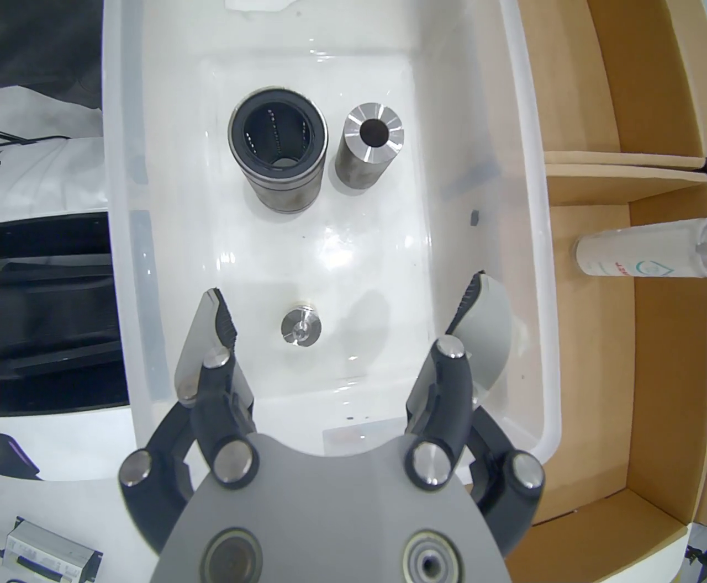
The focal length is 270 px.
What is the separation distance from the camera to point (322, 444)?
216mm

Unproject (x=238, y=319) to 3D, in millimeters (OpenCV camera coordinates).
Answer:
(-83, 30, 202)

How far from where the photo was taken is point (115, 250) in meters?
0.10

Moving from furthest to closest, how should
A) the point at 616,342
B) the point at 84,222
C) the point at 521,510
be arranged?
the point at 84,222, the point at 616,342, the point at 521,510

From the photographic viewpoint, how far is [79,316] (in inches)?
17.52

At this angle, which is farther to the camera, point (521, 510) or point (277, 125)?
point (277, 125)

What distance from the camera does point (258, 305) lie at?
0.20 metres

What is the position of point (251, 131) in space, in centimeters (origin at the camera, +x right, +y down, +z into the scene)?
(-5.3, -8.4, 14.5)

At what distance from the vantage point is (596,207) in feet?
0.78

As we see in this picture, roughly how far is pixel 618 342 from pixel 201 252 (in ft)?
1.29

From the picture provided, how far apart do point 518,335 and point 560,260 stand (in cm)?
14.9

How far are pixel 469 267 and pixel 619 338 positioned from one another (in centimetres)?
21.4

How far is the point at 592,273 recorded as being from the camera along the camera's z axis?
22.2cm

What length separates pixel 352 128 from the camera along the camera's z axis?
0.16 metres

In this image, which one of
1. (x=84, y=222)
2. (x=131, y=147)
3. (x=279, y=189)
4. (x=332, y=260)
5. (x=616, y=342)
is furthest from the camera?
(x=84, y=222)

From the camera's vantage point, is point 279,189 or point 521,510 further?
point 279,189

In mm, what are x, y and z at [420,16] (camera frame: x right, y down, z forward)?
(55, -192, 179)

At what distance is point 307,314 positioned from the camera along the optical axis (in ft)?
0.55

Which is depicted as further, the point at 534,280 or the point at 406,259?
the point at 406,259

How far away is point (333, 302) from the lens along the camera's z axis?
21.2 centimetres

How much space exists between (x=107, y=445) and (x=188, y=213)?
1.508 ft

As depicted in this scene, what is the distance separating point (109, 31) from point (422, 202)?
0.21 metres

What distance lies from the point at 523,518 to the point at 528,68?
0.601 ft
